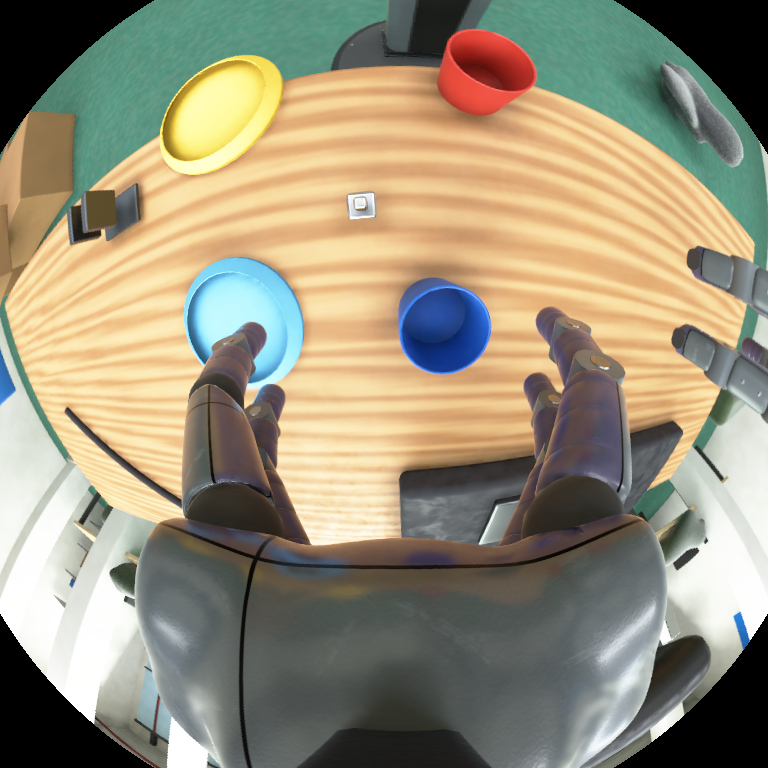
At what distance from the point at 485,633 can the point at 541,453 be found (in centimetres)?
10.4

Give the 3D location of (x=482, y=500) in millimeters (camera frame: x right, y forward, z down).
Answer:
(165, 403, 195)

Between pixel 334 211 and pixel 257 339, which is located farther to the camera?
pixel 334 211

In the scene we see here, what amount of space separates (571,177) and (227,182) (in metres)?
0.414

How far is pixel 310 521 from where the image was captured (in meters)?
0.535

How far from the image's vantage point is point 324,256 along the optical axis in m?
0.269

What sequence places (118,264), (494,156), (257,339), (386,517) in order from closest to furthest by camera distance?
1. (257,339)
2. (494,156)
3. (118,264)
4. (386,517)

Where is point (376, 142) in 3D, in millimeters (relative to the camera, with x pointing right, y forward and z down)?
(-8, 203, -253)

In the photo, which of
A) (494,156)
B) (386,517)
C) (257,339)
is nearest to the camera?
(257,339)

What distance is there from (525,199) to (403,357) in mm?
250

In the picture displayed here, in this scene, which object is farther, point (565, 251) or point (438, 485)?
point (438, 485)

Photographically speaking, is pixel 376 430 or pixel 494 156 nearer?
pixel 494 156

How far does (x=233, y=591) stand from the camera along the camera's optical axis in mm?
24

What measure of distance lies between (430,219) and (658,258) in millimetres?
399

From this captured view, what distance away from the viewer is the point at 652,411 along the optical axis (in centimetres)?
40.1

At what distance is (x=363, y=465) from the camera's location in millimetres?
434

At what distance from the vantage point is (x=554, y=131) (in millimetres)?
175

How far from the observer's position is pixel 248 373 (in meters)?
0.112

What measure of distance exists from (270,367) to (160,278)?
21.5 cm

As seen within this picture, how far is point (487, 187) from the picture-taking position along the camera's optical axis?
22.7 cm

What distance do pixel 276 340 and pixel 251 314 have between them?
46 millimetres

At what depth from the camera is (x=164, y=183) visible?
19.5cm

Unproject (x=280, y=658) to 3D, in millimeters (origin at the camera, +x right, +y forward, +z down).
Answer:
(-11, 16, 28)
